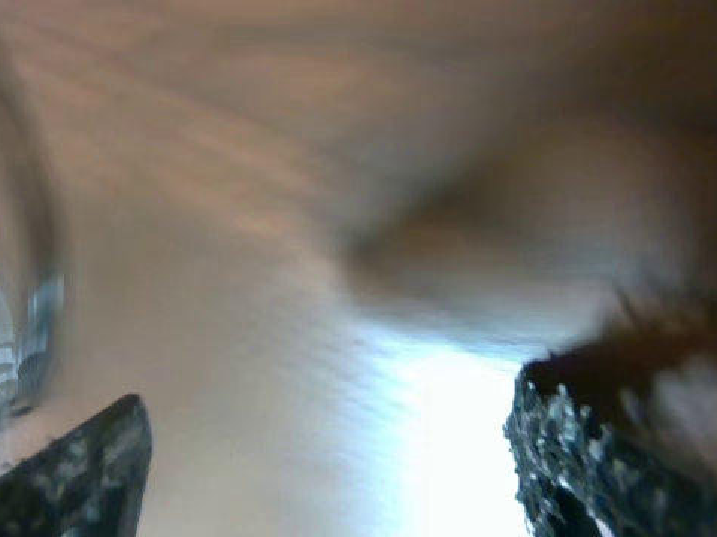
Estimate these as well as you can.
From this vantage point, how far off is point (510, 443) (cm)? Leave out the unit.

10.1

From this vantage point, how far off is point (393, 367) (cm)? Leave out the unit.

11.2

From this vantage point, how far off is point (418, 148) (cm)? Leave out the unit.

9.5

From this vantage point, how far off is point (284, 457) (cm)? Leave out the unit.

14.3

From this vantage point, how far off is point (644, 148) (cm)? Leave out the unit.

7.6

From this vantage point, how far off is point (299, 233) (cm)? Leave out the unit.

11.7

